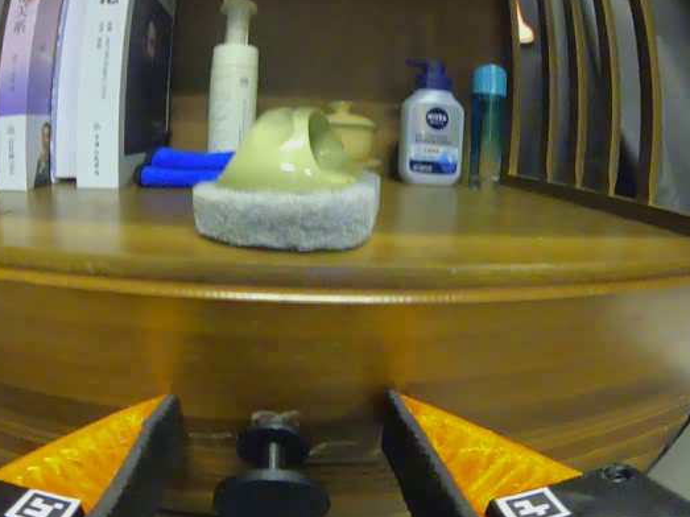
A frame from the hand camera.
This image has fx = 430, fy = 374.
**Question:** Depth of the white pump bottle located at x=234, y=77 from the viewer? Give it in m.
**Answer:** 0.33 metres

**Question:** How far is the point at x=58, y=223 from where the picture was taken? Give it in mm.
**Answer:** 159 millimetres

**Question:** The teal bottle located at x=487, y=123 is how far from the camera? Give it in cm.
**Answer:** 39 centimetres

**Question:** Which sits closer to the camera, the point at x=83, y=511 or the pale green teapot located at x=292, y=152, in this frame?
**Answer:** the point at x=83, y=511

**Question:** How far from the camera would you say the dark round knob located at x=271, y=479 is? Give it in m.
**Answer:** 0.11 metres

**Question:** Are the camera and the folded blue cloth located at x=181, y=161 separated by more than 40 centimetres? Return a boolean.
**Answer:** false

